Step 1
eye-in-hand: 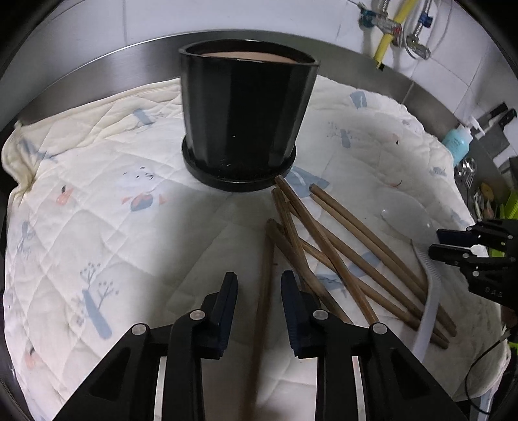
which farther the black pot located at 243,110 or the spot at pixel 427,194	the spot at pixel 427,194
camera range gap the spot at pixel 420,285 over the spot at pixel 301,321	0.066 m
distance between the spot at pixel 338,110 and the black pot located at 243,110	0.253 m
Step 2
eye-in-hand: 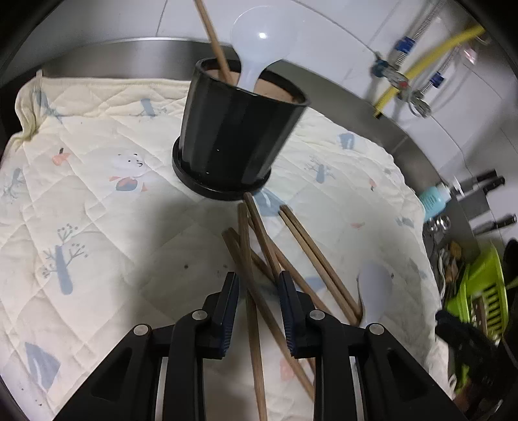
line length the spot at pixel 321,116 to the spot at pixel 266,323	0.343 m
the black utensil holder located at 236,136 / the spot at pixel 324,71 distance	0.278 m
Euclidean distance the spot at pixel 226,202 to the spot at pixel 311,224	0.100 m
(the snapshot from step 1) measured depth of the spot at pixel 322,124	0.247 m
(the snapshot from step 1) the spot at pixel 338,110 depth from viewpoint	0.276 m
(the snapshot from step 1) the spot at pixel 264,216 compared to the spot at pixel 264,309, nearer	the spot at pixel 264,309
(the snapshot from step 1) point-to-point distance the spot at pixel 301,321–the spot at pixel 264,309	0.053 m
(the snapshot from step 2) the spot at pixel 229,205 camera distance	0.193 m
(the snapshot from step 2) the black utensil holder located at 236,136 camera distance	0.136 m
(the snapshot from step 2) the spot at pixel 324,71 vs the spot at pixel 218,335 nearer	the spot at pixel 218,335
